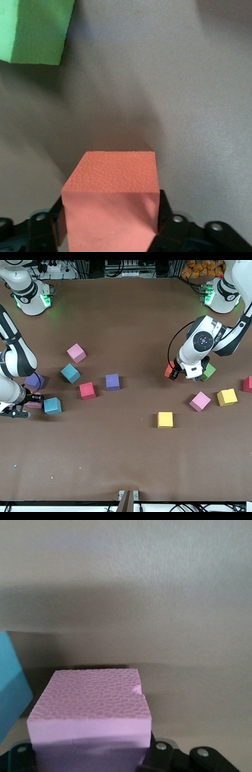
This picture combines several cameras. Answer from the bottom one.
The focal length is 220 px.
[request] In this photo, does the pink block located at (x=90, y=726) lie less than 5 cm from the point the shot was taken from?
[reply] No
[request] Depth-wise, the point at (x=58, y=688) or the point at (x=65, y=749): which comes first?
[reply] The point at (x=65, y=749)
[request] What margin of depth does the point at (x=176, y=604) have over the point at (x=125, y=734)?
[reply] 5.1 cm
[request] Tell me the distance from the viewpoint to the point at (x=34, y=556).
[reply] 14.9 cm
